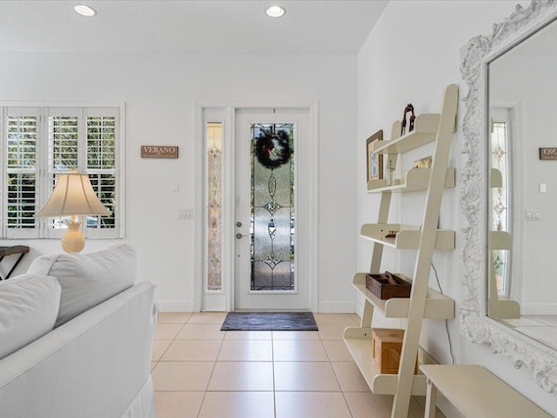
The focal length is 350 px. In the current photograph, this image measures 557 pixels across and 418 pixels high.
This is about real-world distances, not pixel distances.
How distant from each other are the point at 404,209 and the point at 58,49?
3.83m

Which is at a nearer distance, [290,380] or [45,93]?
[290,380]

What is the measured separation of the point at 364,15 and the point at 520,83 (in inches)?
83.7

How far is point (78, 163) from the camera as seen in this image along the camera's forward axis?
12.3ft

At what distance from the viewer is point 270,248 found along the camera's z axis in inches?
153

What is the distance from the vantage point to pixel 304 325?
3397 mm

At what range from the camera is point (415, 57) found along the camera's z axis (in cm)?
236

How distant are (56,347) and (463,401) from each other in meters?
1.36

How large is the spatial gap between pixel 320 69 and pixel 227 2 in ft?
4.23

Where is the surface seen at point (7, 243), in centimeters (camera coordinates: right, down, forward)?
(-293, 37, 374)

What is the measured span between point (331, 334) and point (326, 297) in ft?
2.18

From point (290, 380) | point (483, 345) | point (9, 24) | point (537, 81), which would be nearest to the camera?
point (537, 81)

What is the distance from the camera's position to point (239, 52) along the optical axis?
3.76 m

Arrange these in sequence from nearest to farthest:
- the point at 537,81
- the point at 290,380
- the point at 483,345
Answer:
the point at 537,81 < the point at 483,345 < the point at 290,380

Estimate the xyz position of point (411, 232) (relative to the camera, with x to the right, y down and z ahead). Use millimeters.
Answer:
(685, 121, 1828)

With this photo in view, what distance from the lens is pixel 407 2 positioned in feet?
8.21

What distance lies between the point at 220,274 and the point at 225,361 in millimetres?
1331

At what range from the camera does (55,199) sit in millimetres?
2535

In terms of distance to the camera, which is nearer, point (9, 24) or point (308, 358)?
point (308, 358)

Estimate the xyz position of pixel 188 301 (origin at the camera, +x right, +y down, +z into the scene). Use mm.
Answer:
(-973, 1005, 3781)

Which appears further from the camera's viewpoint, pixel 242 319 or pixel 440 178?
pixel 242 319

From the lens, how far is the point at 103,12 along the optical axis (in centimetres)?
302

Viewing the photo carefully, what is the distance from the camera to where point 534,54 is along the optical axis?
1.29 meters
